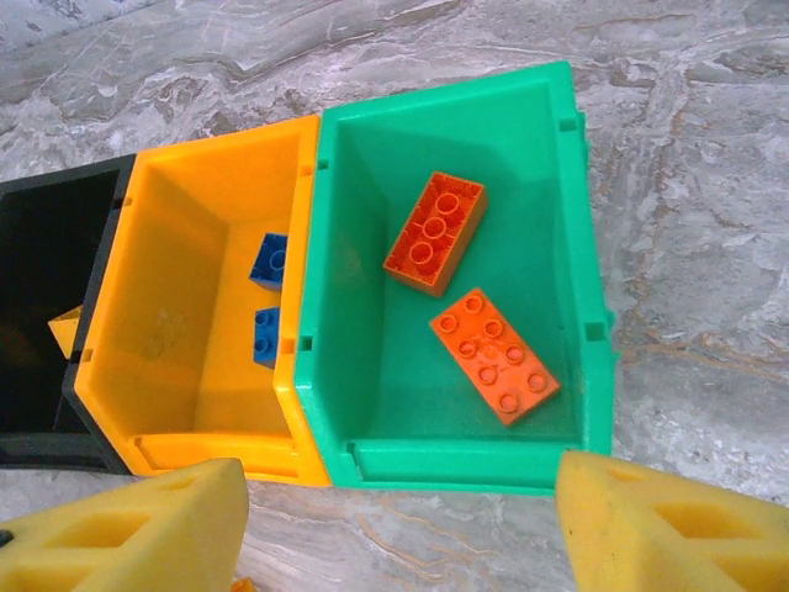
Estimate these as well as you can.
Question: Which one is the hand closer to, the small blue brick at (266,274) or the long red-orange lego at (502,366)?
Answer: It would be the long red-orange lego.

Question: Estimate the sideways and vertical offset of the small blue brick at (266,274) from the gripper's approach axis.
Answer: You'd move 78 mm left and 40 mm down.

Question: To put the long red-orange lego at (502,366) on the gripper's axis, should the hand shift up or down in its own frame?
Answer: It's down.

